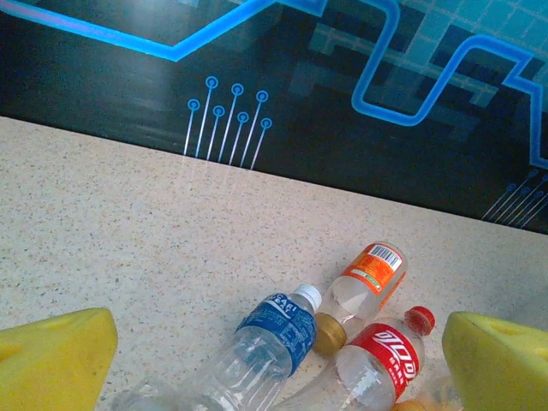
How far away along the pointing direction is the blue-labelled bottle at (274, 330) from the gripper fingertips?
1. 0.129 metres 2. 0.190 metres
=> 1
